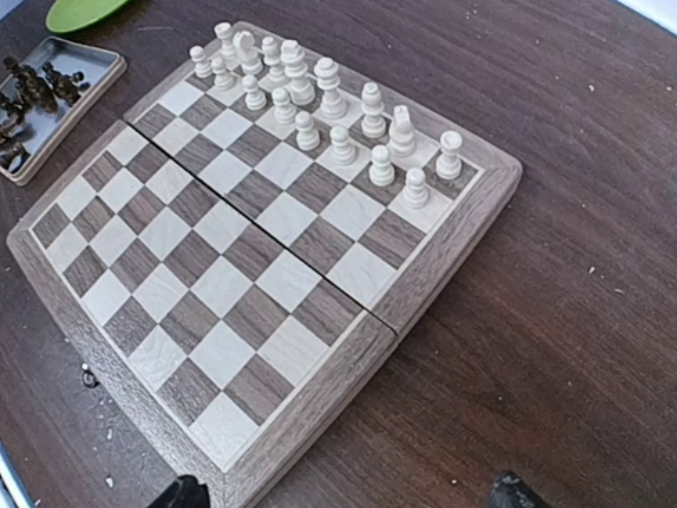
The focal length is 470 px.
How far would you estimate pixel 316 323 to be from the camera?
0.861 feet

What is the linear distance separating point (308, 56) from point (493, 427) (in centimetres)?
30.5

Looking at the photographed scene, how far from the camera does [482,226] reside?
27.9 cm

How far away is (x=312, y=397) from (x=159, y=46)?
39.0cm

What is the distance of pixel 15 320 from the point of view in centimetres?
31.7

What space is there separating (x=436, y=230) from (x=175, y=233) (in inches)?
6.66

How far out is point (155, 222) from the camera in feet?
1.006

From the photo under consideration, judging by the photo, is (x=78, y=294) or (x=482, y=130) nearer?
(x=78, y=294)

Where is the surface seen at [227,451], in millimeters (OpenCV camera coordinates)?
(-60, 108, 237)

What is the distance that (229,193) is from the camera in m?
0.308

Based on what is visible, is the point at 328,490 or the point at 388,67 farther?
the point at 388,67

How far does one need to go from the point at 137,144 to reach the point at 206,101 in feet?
0.212

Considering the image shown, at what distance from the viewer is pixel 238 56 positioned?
0.343 m

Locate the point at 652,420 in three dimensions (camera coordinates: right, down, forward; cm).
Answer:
(19.4, 10.3, 23.3)

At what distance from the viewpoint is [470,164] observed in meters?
0.296

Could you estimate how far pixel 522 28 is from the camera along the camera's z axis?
38.4 centimetres

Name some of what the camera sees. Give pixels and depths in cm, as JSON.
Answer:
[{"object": "square wooden checkered chessboard", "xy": [236, 321], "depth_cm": 26.9}]

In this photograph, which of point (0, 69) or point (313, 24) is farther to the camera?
point (0, 69)
